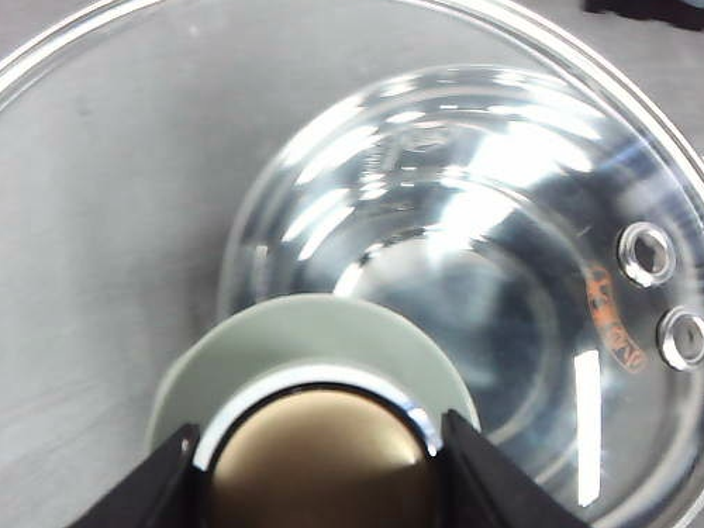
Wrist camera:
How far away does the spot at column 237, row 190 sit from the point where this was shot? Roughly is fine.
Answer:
Roughly 44 centimeters.
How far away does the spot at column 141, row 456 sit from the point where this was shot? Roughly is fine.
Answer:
Roughly 39 centimeters.
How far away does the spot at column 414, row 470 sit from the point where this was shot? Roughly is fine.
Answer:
Roughly 9 centimeters.
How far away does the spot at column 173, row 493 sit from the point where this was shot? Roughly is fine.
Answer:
Roughly 8 centimeters.
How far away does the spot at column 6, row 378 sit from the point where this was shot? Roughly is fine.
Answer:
Roughly 40 centimeters.
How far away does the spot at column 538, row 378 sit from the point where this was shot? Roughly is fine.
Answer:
Roughly 37 centimeters.
